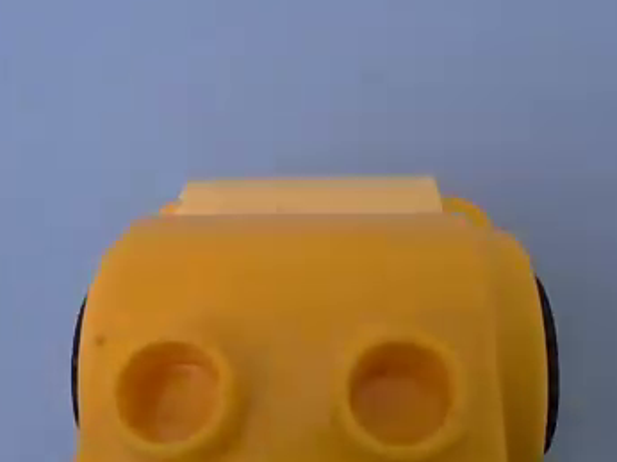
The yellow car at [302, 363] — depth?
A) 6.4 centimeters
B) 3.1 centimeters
A
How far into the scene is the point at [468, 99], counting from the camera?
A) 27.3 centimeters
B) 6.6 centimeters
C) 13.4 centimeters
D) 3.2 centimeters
C
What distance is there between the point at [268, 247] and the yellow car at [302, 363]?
1.2 centimeters.
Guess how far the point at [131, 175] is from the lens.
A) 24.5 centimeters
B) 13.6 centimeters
B
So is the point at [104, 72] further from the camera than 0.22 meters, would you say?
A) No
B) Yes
A
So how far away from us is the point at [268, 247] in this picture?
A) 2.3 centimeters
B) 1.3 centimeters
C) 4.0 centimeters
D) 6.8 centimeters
D
